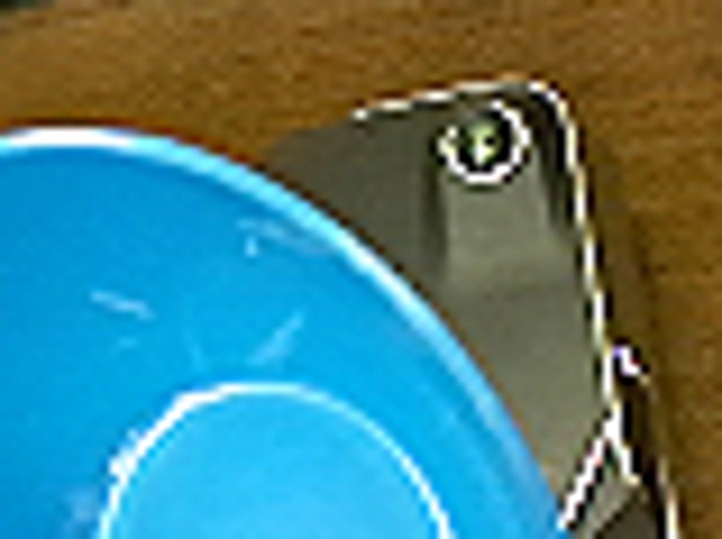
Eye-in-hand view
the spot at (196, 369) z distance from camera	20 cm
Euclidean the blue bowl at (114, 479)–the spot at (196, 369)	4 cm
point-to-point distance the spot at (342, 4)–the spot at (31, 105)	46 cm
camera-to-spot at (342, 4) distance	100 cm
